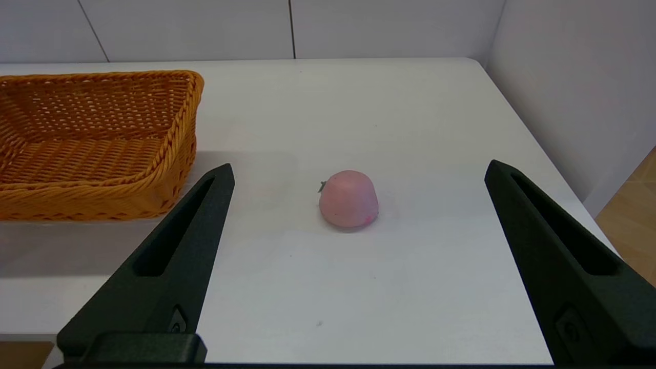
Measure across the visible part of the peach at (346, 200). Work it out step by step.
True span ~ 5.7 cm
Edge pixels: (319, 209), (375, 192)
Span in pixels = sqrt((375 - 319)**2 + (209 - 192)**2) = 59 px
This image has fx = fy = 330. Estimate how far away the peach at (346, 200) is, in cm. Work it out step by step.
Distance = focal length * true span / span in pixels = 330 * 5.7 / 59 = 31.9 cm
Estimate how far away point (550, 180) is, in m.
0.37
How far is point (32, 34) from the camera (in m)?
0.64
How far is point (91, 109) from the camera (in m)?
0.40
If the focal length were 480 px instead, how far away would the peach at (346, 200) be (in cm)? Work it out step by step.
Distance = focal length * true span / span in pixels = 480 * 5.7 / 59 = 46.4 cm
